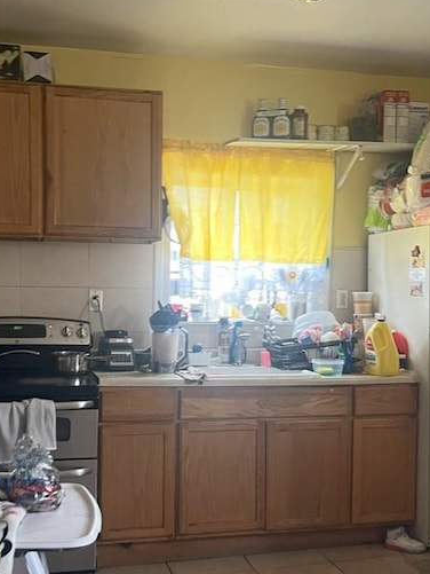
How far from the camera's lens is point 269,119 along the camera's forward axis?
389 cm

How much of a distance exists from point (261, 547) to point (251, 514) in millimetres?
199

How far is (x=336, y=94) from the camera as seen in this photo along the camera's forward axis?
4102mm

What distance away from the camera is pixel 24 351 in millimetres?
3517

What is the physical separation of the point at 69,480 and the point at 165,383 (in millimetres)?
592

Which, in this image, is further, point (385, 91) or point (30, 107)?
point (385, 91)

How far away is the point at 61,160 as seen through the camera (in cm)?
345

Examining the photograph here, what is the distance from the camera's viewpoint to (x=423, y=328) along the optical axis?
3610 millimetres

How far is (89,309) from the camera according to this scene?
12.4 ft

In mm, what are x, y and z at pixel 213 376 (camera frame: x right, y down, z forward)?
(-8, 412, 3416)

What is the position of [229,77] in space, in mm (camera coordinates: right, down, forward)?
(75, -1104, 3963)

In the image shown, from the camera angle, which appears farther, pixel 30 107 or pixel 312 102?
pixel 312 102

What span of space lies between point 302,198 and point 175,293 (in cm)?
87

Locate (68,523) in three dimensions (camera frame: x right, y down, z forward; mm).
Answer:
(-328, 526, 1638)

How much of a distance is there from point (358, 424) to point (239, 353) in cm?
70

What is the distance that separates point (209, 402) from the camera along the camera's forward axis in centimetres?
339

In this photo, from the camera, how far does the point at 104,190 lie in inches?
138

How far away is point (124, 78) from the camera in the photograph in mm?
3827

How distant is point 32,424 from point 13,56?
168cm

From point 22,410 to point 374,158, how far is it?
7.80 feet
